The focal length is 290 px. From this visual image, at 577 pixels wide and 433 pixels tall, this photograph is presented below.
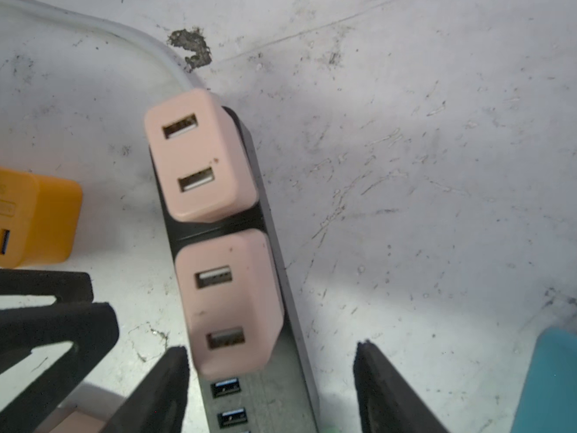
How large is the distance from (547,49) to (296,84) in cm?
13.5

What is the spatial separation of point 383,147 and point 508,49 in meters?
0.084

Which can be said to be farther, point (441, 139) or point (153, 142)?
point (441, 139)

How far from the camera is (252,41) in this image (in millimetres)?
173

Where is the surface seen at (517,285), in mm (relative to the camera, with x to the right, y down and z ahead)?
(116, 32, 163)

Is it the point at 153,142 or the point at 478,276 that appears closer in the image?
the point at 153,142

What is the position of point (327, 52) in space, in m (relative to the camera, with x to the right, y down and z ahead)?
(0.023, -0.091, 0.170)

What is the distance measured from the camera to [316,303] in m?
0.169

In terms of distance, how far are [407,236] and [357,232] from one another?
2.6cm

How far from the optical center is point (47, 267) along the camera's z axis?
17.9 centimetres

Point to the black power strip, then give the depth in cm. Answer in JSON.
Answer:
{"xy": [263, 410], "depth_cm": 13.9}

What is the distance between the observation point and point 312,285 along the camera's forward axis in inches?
6.66

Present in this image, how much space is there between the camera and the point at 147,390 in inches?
3.00

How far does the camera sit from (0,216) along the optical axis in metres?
0.149

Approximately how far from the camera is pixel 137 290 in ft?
0.574

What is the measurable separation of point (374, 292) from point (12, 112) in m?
0.256

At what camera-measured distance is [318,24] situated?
17.1cm
